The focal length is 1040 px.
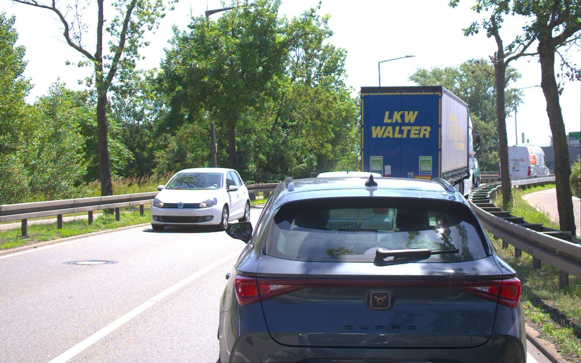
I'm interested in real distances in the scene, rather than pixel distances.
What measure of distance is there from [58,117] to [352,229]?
33289mm

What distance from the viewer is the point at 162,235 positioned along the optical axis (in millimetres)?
22390

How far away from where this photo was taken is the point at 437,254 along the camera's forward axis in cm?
502

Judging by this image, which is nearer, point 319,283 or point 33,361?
point 319,283

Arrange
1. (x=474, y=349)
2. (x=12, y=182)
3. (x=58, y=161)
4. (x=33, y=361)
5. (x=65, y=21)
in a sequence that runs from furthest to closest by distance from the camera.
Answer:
(x=58, y=161)
(x=12, y=182)
(x=65, y=21)
(x=33, y=361)
(x=474, y=349)

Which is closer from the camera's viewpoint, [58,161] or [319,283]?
[319,283]

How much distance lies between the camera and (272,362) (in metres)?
5.07

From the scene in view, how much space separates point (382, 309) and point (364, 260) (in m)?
0.32

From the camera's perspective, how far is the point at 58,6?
1053 inches

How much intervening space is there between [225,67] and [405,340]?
3343 cm

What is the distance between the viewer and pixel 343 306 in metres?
5.06

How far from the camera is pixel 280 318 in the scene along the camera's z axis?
16.8 ft

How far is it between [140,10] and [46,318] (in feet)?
62.7

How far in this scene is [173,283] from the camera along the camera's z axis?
1347 centimetres

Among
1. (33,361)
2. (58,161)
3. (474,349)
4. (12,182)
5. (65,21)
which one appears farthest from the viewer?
(58,161)

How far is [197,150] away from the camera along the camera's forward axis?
52.8 meters

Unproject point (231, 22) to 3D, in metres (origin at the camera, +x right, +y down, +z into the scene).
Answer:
(-2.15, -5.84, 39.17)

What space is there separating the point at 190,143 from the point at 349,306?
49.1 m

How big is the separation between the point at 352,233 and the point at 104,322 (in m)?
5.41

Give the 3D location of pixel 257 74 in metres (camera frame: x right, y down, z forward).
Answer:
(-1.17, -3.85, 39.00)

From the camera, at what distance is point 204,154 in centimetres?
5932

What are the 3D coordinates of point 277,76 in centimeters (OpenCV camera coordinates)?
(-41, -394, 4049)

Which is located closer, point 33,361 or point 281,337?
point 281,337
